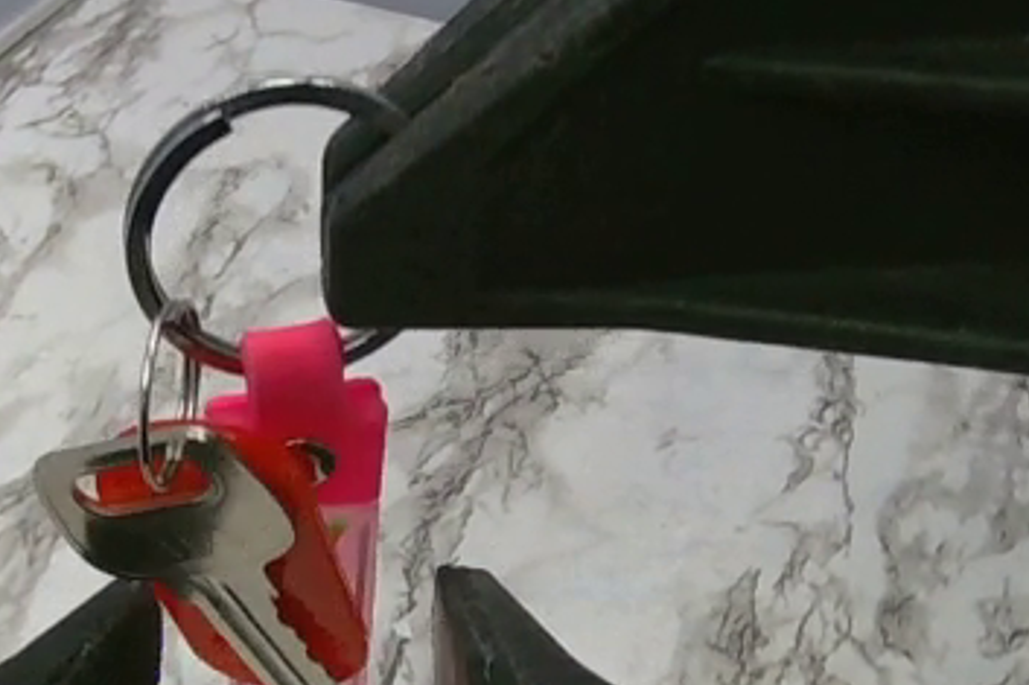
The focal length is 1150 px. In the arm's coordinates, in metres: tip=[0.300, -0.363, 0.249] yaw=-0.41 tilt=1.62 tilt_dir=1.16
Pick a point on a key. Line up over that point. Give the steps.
Key: at (220, 549)
Going straight down, the gripper lands at: (296, 594)
Offset right in the picture ~ -0.004 m
Offset up in the picture ~ -0.016 m (measured in the arm's xy plane; from this camera angle, the point appears above the landing spot)
Picture right, in the arm's axes = (cos(yaw), sin(yaw)) = (cos(-0.41), sin(-0.41)) = (0.917, -0.399)
Picture up, in the arm's axes = (-sin(yaw), cos(yaw)) = (0.399, 0.917)
Move = offset right * picture right + offset up * picture up = -0.004 * (0.917, -0.399) + (-0.016) * (0.399, 0.917) = (-0.010, -0.013) m
New position = tip + move = (0.300, -0.363) + (-0.010, -0.013) = (0.290, -0.376) m
Distance to move = sqrt((-0.010)**2 + (-0.013)**2) = 0.016 m
Lined up before moving (within 0.02 m)? 0.016 < 0.02, so yes
